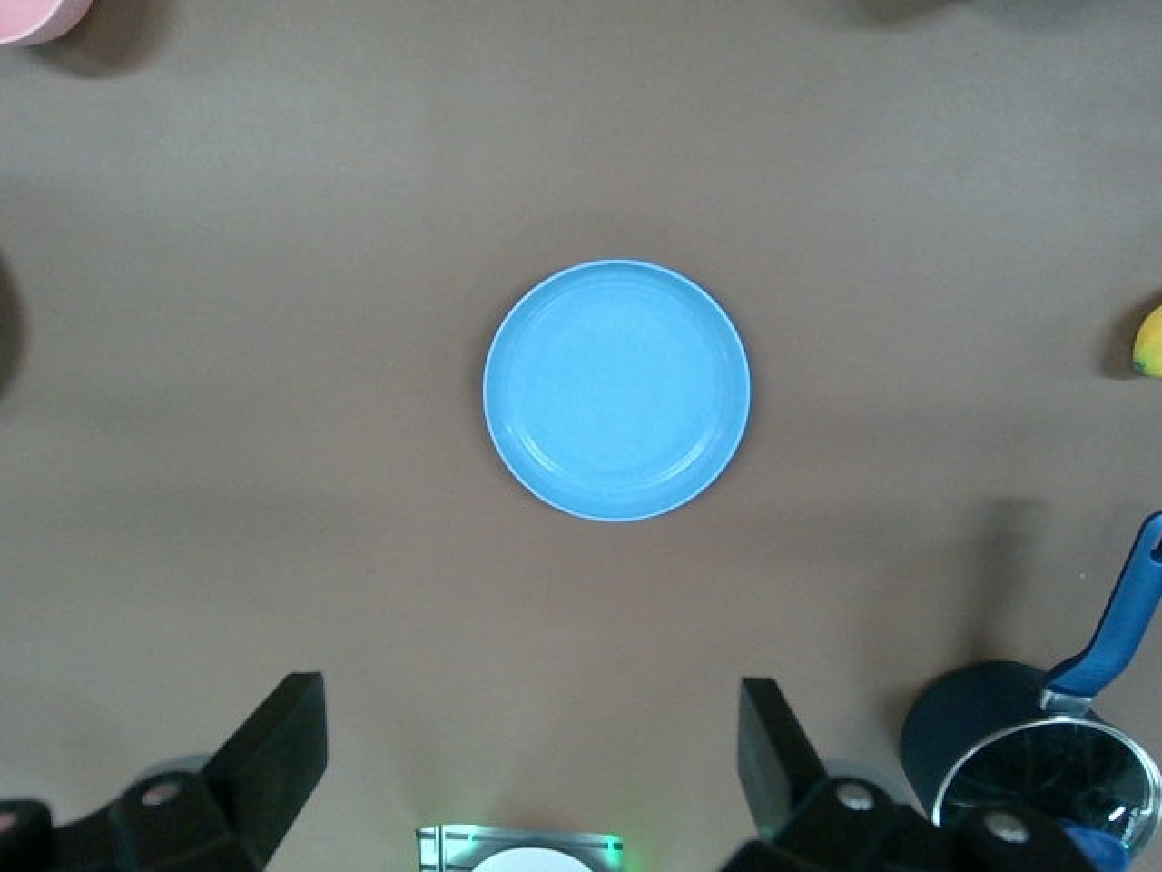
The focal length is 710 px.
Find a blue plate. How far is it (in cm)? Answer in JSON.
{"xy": [614, 371], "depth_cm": 53.2}
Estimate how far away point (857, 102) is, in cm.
48.0
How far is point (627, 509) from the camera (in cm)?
55.0
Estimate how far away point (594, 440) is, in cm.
54.6
